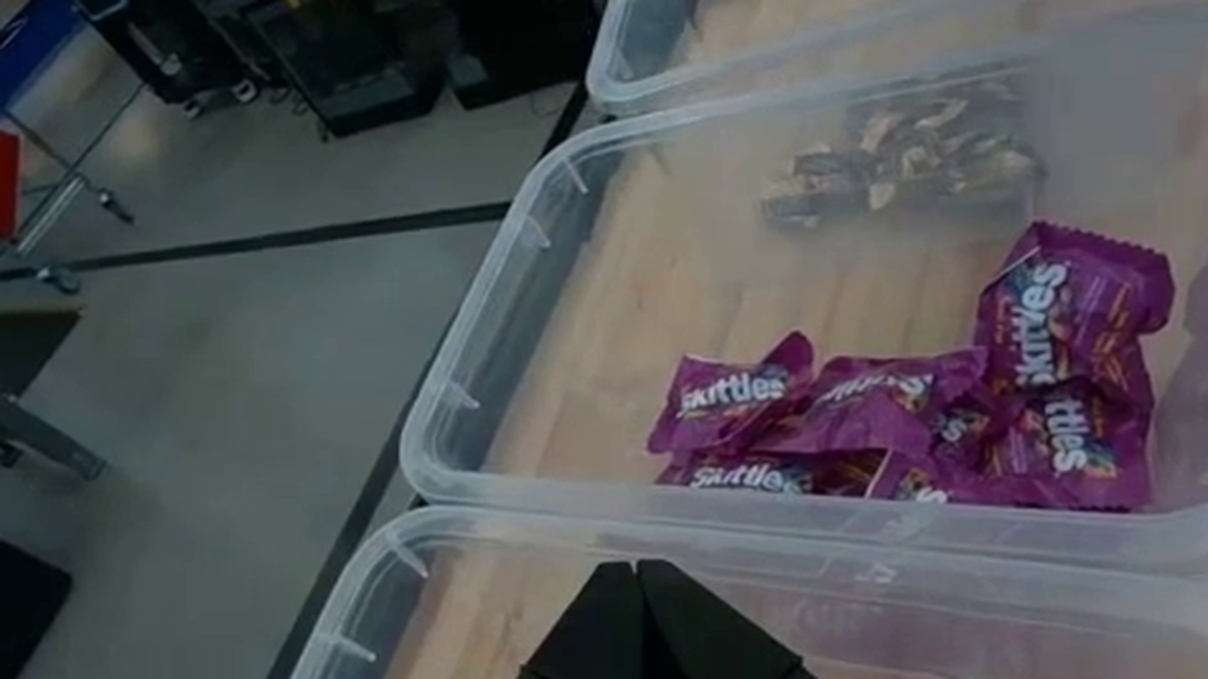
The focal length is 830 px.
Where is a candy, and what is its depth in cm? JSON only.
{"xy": [731, 400], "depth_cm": 38.4}
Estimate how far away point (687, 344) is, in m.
0.47
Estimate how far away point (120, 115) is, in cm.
429.4
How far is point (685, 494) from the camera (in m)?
0.24
